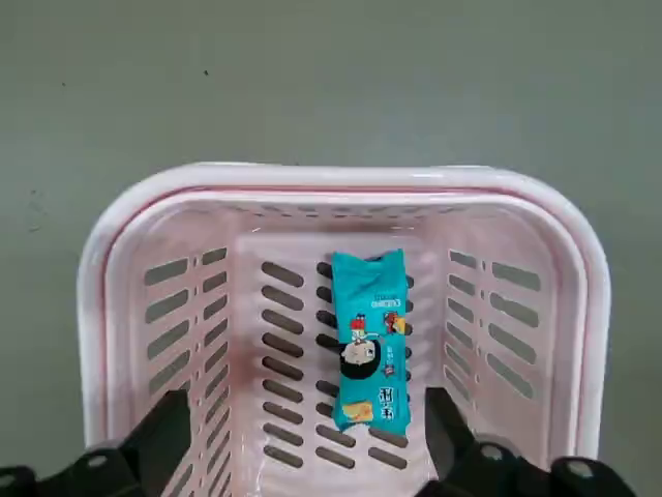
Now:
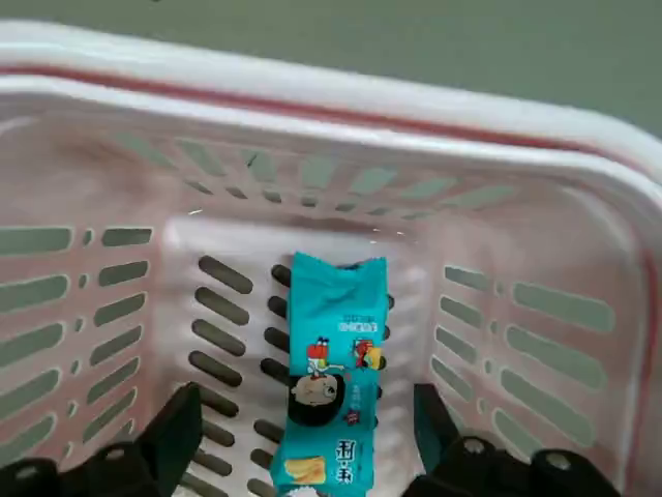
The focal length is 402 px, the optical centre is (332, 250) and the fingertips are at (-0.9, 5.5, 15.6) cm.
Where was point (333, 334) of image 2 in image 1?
[368, 310]
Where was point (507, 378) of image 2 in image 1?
[492, 329]
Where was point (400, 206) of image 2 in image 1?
[407, 213]
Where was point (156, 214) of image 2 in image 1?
[229, 236]
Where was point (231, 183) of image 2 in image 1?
[283, 213]
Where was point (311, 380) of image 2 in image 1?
[355, 345]
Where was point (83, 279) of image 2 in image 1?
[195, 289]
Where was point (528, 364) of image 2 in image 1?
[502, 318]
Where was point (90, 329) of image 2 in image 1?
[202, 322]
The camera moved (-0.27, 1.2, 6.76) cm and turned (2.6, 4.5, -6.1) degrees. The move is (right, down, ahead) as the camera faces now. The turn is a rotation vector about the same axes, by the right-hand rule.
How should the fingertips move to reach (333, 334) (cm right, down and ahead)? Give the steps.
Same point in image 1: (368, 310)
Lens distortion: small
Corrected for the turn = (368, 310) rotated by (-2.6, -4.5, 6.1) degrees = (329, 330)
Shift in x = 329 − 333 = -4 px, too small to triangulate
Depth by eye ≈ 19.8 cm
Right of the camera = (x − centre x) × depth / focal length = (333 − 332) × 19.8 / 402 = 0.0 cm
Down from the camera = (y − centre y) × depth / focal length = (334 − 250) × 19.8 / 402 = 4.1 cm
From the fingertips = (right, down, depth) − fingertips = (0.0, 4.1, 19.8) − (-0.9, 5.5, 15.6) = (0.9, -1.4, 4.2) cm
If I closed now, would that point be between the fingertips? no
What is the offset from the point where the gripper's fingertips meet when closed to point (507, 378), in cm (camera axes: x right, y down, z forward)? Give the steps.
Same point in image 1: (492, 329)
Lens distortion: small
Corrected for the turn = (492, 329) rotated by (-2.6, -4.5, 6.1) degrees = (448, 360)
Shift in x = 448 − 507 = -59 px
Pixels from centre = 448 − 332 = 116 px
Depth = (focal length × move right − pixels from centre × move ahead) / shift = (402 × (-0.27) − 116 × 6.76) / (-59) = (-108.54 − 784.16) / (-59) = -892.7 / (-59) = 15.1 cm
Right of the camera = (x − centre x) × depth / focal length = (507 − 332) × 15.1 / 402 = 6.6 cm
Down from the camera = (y − centre y) × depth / focal length = (378 − 250) × 15.1 / 402 = 4.8 cm
From the fingertips = (right, down, depth) − fingertips = (6.6, 4.8, 15.1) − (-0.9, 5.5, 15.6) = (7.5, -0.7, -0.5) cm
If I closed now, would that point be between the fingertips? no
